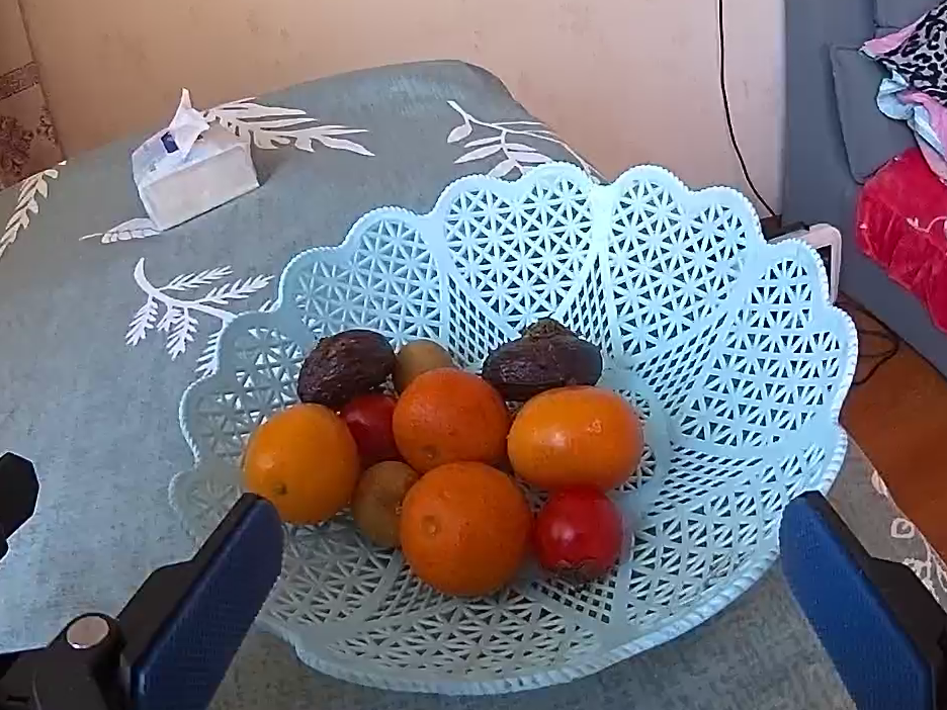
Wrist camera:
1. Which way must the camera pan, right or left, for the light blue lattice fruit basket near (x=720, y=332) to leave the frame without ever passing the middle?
left
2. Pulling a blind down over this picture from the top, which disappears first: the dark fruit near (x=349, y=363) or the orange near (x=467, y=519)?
the dark fruit
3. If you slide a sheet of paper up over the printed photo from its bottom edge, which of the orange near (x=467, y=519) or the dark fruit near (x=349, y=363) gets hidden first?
the orange
